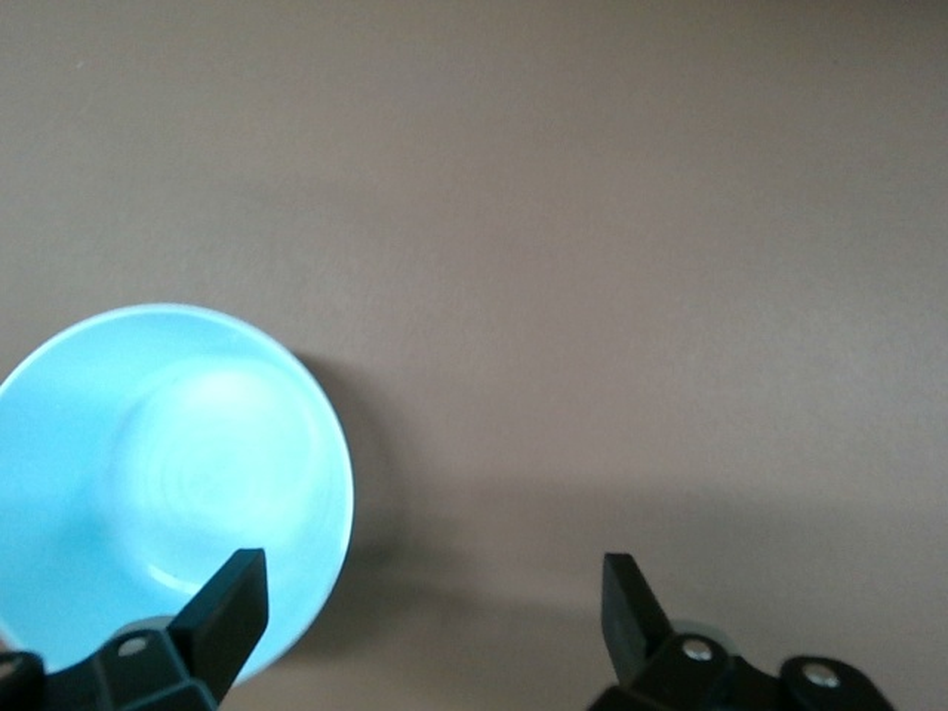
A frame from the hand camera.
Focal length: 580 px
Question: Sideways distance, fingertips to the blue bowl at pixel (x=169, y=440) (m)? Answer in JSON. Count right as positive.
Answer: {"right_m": -0.103}

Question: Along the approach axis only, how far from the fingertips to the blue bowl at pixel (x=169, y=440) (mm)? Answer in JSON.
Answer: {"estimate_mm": 51}

